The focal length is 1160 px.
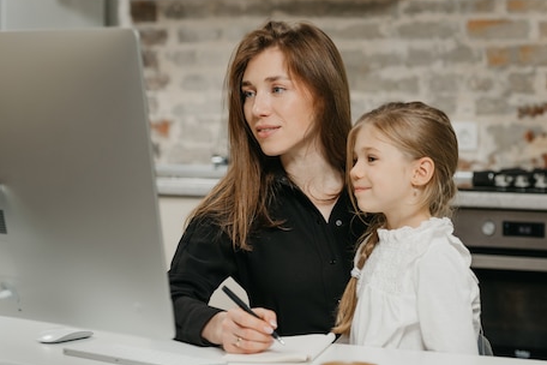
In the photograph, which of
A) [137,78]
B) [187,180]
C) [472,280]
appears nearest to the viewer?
[137,78]

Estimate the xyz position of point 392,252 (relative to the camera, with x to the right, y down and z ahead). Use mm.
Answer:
(222, 130, 2151)

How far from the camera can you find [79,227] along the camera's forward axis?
1658mm

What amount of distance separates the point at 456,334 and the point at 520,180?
1.52 metres

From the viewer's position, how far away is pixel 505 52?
3853mm

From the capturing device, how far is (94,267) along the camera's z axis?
1.67m

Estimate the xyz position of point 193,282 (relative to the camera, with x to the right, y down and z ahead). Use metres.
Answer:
(-0.16, 0.20, 2.29)

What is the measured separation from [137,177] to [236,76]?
2.79ft

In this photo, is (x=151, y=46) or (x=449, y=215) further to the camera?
(x=151, y=46)

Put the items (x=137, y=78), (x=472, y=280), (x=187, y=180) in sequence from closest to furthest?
(x=137, y=78) → (x=472, y=280) → (x=187, y=180)

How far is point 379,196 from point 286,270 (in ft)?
0.91

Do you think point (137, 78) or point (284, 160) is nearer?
point (137, 78)

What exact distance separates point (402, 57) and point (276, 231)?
1787 millimetres

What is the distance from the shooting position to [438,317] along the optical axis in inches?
78.3

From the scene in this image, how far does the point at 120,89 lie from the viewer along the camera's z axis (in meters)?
1.56

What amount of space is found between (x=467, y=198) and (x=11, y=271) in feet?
6.00

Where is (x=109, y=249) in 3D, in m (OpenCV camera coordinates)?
(-0.23, 0.09, 1.63)

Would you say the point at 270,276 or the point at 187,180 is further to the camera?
the point at 187,180

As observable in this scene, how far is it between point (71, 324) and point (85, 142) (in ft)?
1.00

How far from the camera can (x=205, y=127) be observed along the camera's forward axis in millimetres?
4290

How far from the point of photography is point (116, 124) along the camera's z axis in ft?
5.17

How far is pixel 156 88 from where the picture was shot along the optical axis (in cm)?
436

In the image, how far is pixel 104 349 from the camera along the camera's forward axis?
1.92 meters
